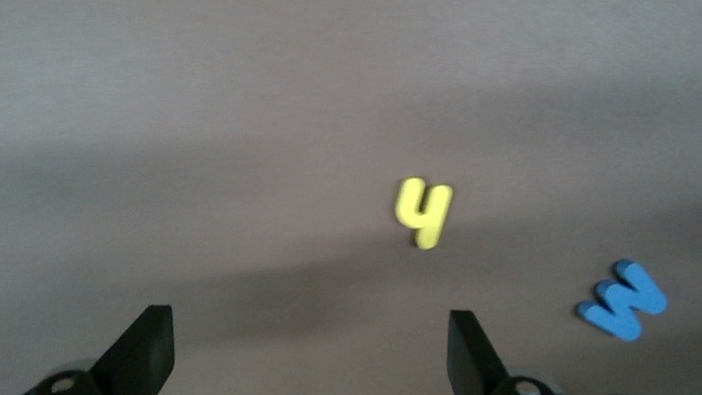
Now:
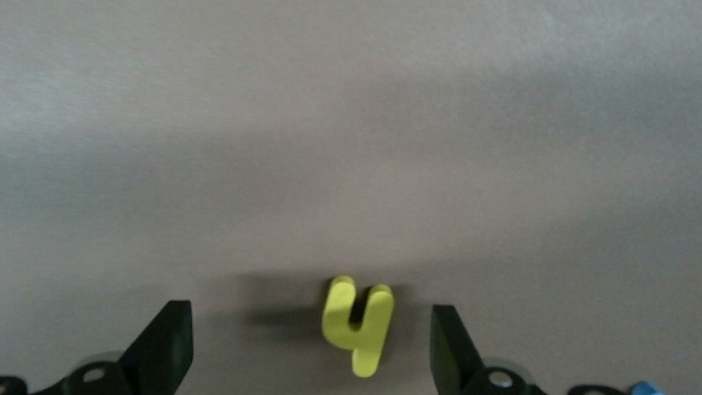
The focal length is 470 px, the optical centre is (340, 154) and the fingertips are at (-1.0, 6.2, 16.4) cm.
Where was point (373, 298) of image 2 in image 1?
[433, 191]
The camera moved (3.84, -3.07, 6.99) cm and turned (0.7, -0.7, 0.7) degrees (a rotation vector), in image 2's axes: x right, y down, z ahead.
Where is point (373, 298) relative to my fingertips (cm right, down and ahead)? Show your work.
In image 1: (433, 191)
Lens distortion: small
With the camera's turn undone = (433, 191) rotated by (-0.7, 0.7, -0.7) degrees = (440, 196)
Parallax in y = 196 - 298 = -102 px
Pixels from centre = 196 - 154 = 42 px
Depth = (focal length · move down - pixels from centre · move ahead) / parallax = (470 · (-3.07) - 42 · 6.99) / (-102) = (-1442.9 - 293.58) / (-102) = -1736.48 / (-102) = 17.0 cm
Right of the camera = (x - centre x) · depth / focal length = (373 - 340) · 17.0 / 470 = 1.2 cm
Down from the camera = (y - centre y) · depth / focal length = (298 - 154) · 17.0 / 470 = 5.2 cm
From the fingertips = (right, down, depth) - fingertips = (1.2, 5.2, 17.0) - (-1.0, 6.2, 16.4) = (2.2, -1.0, 0.6) cm
Would the fingertips close on that exact spot? maybe
